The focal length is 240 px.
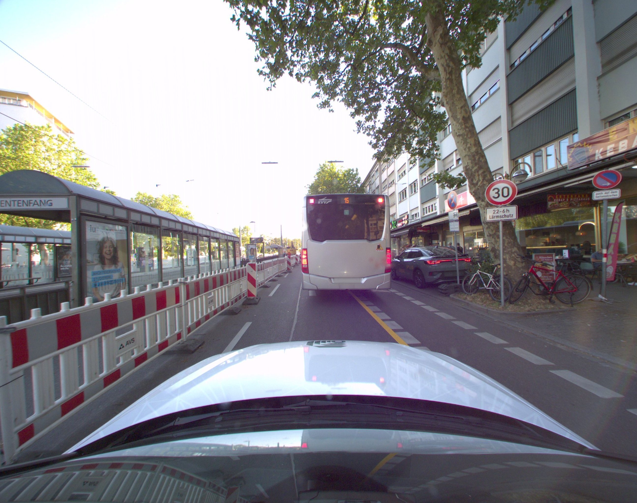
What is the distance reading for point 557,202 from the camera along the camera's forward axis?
8.67m

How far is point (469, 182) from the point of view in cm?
638

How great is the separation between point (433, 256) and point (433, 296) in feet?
5.26

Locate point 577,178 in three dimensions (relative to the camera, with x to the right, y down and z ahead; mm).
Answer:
(7844, -2186, 7338)

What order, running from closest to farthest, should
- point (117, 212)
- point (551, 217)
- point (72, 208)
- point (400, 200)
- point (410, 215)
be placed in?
point (72, 208) < point (117, 212) < point (551, 217) < point (410, 215) < point (400, 200)

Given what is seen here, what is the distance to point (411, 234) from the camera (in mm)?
26127

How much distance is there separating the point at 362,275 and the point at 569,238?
17837 millimetres

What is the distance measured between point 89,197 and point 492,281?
956 cm

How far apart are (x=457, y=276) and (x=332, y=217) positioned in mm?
4639

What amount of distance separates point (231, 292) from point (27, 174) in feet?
15.5

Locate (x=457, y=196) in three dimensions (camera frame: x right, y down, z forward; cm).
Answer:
(419, -165, 742)

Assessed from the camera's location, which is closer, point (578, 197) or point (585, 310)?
point (585, 310)

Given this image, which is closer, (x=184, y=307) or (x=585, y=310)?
(x=184, y=307)

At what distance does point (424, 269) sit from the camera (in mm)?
8774

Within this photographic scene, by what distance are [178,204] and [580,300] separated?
7434cm

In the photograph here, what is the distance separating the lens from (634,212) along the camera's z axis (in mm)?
8215

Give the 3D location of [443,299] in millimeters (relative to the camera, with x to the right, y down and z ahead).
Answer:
(3627, 1476, 7185)

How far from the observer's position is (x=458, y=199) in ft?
23.7

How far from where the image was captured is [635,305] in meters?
5.14

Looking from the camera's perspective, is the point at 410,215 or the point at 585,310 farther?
the point at 410,215

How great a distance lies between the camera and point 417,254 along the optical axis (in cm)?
943

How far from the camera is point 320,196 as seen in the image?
22.0ft

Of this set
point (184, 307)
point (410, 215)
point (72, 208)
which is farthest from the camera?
point (410, 215)
